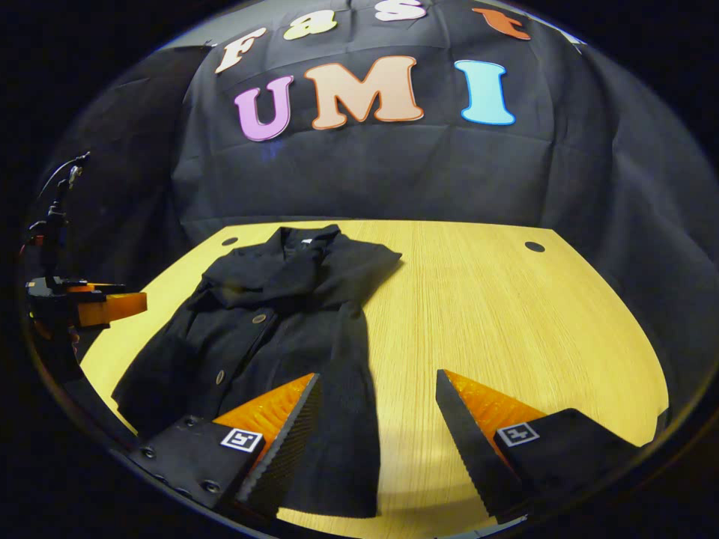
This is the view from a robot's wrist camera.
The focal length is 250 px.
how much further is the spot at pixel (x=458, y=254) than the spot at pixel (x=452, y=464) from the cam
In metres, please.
0.342 m
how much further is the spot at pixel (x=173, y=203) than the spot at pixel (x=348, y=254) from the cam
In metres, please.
0.469 m
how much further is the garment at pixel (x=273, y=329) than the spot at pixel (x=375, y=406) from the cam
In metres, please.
0.101 m
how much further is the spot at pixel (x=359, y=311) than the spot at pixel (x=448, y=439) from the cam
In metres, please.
0.177 m
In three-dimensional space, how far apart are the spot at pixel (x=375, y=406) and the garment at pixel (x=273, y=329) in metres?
0.179 m
